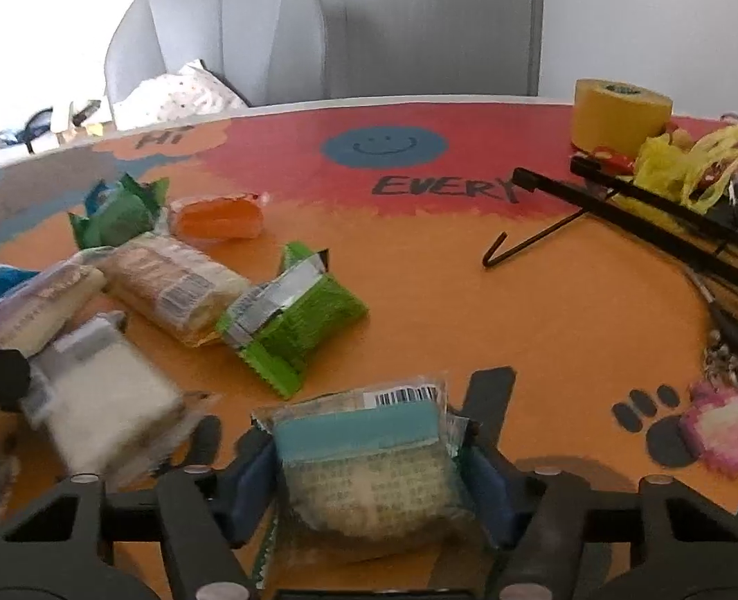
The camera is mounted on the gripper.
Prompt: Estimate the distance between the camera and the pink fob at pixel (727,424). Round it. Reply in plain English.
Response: Its depth is about 6 inches.

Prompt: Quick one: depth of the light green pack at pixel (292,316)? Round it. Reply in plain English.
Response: The light green pack at pixel (292,316) sits about 8 inches away.

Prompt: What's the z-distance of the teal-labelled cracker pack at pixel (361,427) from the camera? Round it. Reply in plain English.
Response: I'd say 5 inches.

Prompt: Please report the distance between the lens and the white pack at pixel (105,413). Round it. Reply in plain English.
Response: Depth: 6 inches.

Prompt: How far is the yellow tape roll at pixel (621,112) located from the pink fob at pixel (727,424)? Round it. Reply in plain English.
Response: It's about 10 inches.

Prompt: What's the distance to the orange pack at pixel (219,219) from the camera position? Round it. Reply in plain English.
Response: It's about 11 inches away.

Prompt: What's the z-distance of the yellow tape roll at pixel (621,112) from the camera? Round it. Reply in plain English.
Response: The camera is 13 inches from the yellow tape roll at pixel (621,112).

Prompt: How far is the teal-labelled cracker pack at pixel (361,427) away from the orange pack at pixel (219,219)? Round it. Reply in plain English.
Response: About 7 inches, straight-line.

